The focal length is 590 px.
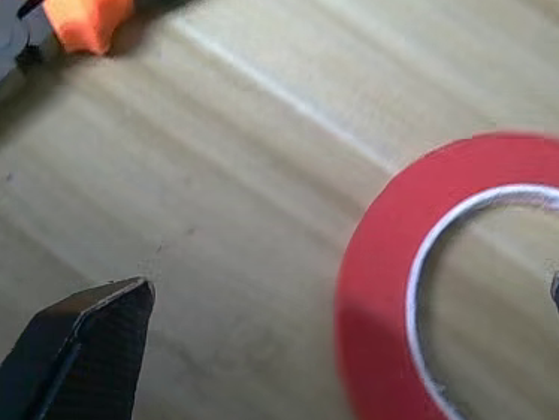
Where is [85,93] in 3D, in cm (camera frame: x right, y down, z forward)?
(-5.6, -3.3, 17.4)

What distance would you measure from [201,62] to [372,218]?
0.233 feet

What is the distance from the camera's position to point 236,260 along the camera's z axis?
0.531 ft

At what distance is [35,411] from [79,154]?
11.8 centimetres

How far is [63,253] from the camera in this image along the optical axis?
159 mm

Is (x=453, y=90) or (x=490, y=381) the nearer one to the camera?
(x=490, y=381)

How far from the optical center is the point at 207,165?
6.75 inches

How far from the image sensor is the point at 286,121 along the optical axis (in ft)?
0.584

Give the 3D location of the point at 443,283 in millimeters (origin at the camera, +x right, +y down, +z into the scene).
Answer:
(46, 20, 161)

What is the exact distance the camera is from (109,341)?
0.081m

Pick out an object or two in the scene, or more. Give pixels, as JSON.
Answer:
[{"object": "wide thin red ring", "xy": [381, 350]}]

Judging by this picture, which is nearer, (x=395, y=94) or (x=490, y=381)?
(x=490, y=381)

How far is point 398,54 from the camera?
7.43 inches

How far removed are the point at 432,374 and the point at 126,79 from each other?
12.1cm

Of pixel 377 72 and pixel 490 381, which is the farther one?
pixel 377 72

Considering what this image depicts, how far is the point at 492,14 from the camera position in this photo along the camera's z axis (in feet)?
0.643

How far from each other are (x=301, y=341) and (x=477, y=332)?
0.159 ft

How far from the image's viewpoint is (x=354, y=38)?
19.0 centimetres
